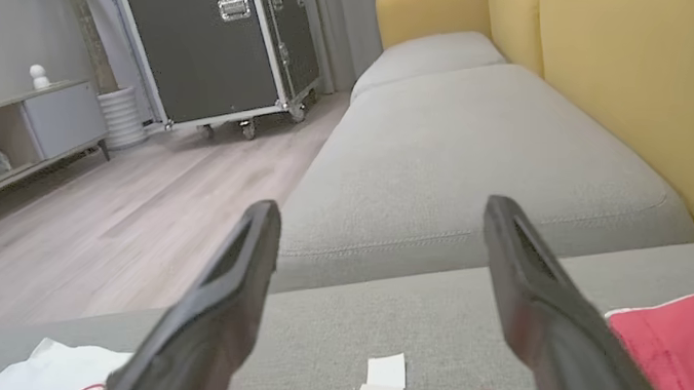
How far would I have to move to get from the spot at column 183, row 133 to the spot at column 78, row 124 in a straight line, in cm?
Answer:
68.5
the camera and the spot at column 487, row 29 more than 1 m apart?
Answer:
Yes.
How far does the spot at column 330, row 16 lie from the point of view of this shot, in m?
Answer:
3.600
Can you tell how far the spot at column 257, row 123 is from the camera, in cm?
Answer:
319.0
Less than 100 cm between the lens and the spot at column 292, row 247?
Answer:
Yes.
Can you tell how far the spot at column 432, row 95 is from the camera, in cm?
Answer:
120.3
